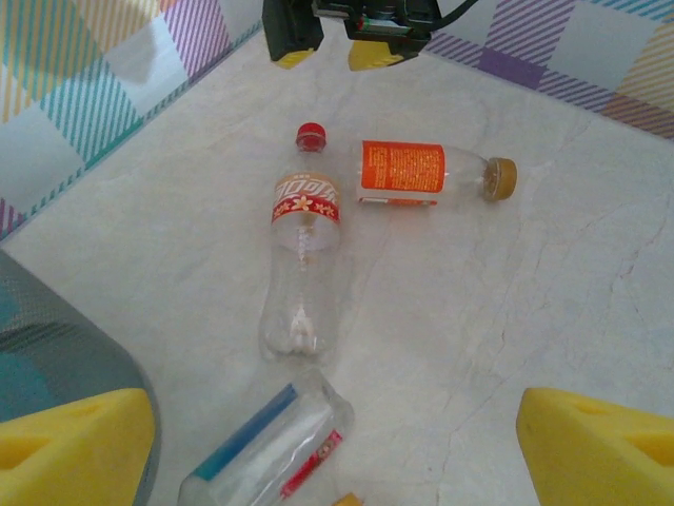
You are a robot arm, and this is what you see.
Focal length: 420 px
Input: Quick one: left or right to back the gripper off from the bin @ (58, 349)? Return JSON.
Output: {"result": "right"}
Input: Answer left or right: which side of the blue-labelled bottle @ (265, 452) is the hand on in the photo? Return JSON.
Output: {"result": "right"}
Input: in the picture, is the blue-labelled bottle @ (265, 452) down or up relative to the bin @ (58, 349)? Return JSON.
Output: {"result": "down"}
